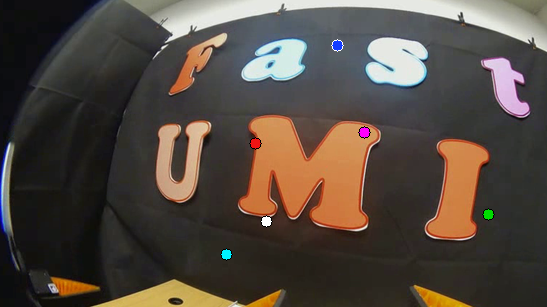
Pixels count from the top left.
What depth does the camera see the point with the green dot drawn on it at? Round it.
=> 37 cm.
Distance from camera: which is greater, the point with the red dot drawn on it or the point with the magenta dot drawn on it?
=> The point with the red dot drawn on it.
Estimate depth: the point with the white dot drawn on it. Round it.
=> 60 cm.
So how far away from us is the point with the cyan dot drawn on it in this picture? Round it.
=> 65 cm.
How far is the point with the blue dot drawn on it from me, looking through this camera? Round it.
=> 63 cm.
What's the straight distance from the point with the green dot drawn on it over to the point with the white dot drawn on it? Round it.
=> 60 cm.
